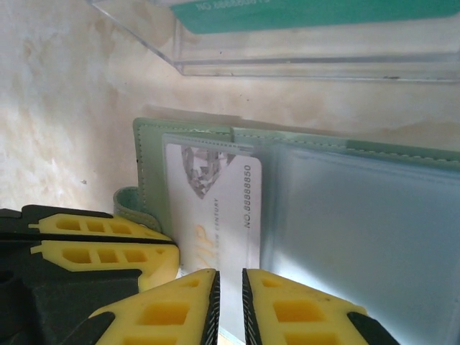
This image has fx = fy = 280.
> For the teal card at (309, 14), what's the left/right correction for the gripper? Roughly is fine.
The horizontal offset in the image from the tool tip to the teal card at (309, 14) is 2 cm right.
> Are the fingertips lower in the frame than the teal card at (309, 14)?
Yep.
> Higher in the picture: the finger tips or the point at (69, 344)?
In the picture, the finger tips appear higher than the point at (69, 344).
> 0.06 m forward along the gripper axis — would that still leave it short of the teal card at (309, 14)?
nope
